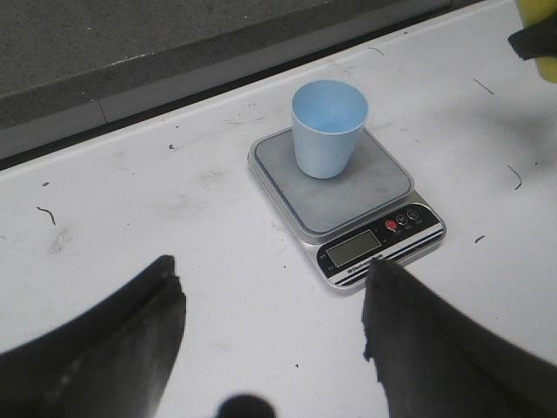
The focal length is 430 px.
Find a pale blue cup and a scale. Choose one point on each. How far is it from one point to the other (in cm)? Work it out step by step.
Pale blue cup: at (329, 108), depth ~ 44.0 cm
Scale: at (352, 218), depth ~ 43.3 cm
Gap across the image ~ 11.5 cm
Depth gap = 44.0 - 43.3 = 0.7 cm
Straight-line distance = sqrt(gap across the image**2 + depth gap**2) = sqrt(11.5**2 + 0.7**2) = 11.5 cm
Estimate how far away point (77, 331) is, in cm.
7.6
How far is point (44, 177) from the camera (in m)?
0.501
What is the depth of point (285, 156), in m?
0.477
